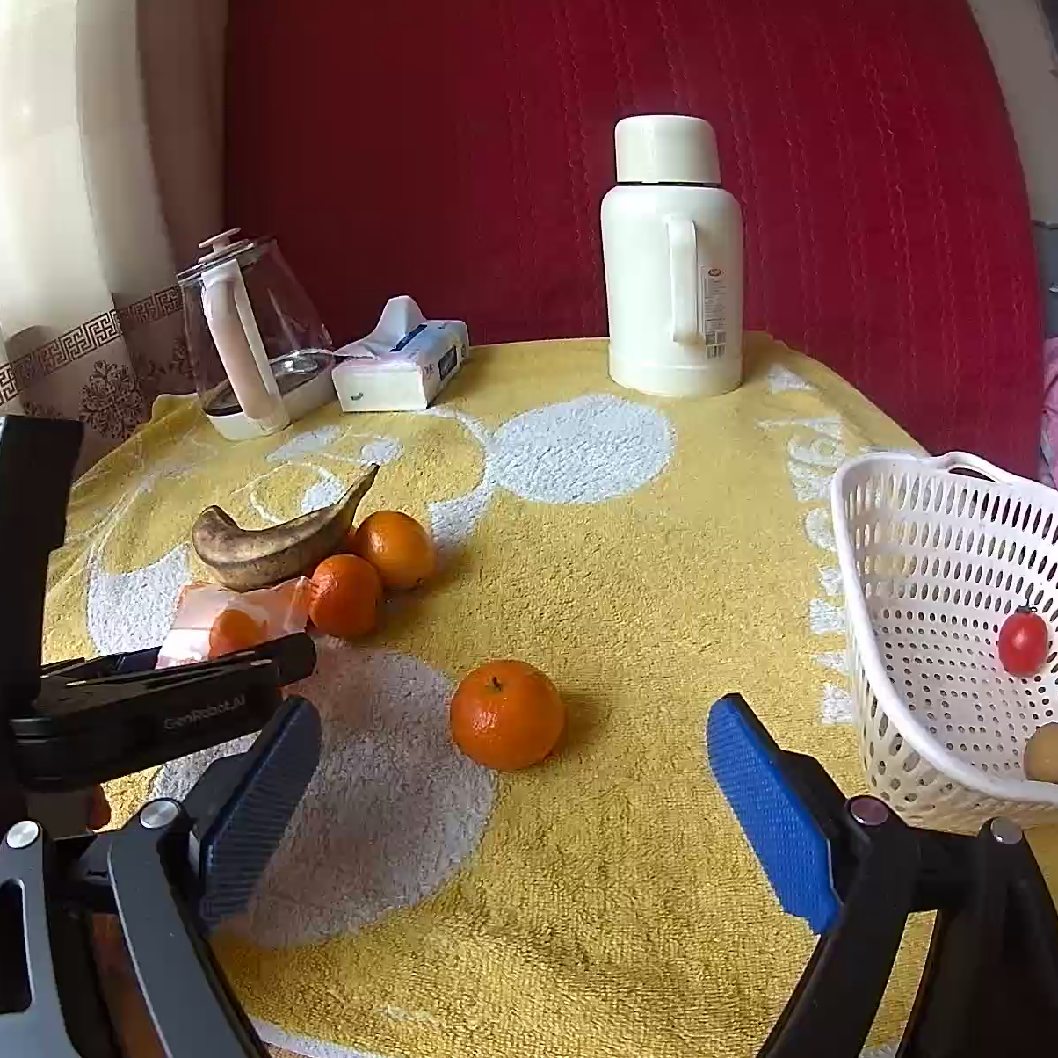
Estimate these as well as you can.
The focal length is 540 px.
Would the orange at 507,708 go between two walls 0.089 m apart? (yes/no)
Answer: Yes.
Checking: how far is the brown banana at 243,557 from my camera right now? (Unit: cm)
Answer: 23.7
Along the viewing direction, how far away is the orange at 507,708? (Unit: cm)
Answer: 17.4
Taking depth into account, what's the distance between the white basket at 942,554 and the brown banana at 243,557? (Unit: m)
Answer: 0.331
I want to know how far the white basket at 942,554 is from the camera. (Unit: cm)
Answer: 19.1
